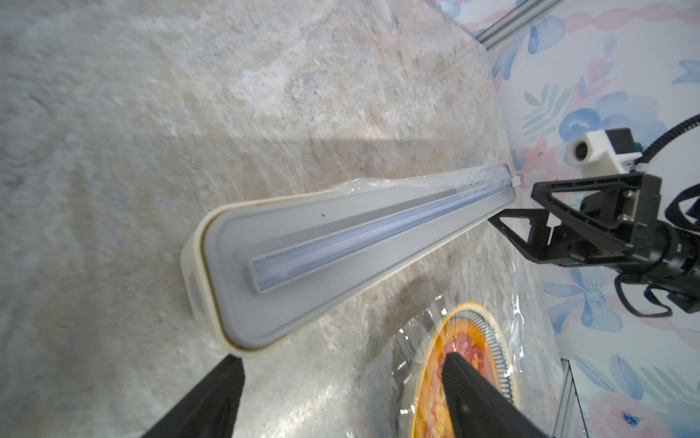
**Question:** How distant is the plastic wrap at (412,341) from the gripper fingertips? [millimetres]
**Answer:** I'd put it at 161 millimetres.

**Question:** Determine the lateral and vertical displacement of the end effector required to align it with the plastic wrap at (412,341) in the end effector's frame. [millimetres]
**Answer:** It's 64 millimetres right and 111 millimetres down in the gripper's frame.

